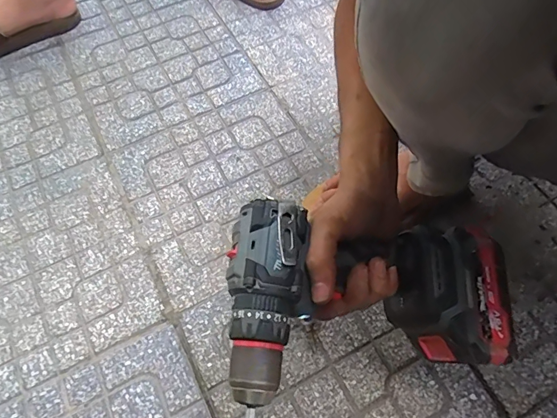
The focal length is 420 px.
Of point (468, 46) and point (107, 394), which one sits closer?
point (468, 46)

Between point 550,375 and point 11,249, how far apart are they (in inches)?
28.70

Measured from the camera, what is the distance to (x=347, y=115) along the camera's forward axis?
41.1 centimetres

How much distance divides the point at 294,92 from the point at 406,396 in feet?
1.643

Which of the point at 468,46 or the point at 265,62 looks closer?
the point at 468,46

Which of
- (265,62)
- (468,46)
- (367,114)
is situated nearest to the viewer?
(468,46)

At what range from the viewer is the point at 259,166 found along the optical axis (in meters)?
0.663

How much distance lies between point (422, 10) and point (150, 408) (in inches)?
19.75

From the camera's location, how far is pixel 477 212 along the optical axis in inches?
23.93

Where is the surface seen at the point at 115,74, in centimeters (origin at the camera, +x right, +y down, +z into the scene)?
(-29.7, -24.6, 75.9)

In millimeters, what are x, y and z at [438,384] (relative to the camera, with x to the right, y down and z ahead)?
(192, 211, 506)

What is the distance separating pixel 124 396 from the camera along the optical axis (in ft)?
1.660

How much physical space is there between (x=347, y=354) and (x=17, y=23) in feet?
2.613

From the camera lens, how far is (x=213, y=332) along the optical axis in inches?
21.30

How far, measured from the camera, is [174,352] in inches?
20.86

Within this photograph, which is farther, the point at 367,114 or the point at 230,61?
the point at 230,61

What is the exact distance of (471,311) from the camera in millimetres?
361

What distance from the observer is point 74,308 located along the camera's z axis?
0.559 metres

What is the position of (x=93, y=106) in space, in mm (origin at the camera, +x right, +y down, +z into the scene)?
(-321, -179, 725)

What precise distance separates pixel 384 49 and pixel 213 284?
0.428 m

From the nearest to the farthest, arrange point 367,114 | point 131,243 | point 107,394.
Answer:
point 367,114 < point 107,394 < point 131,243

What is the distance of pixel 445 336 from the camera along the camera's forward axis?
0.362 metres

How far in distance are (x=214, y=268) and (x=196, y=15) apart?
1.727 feet
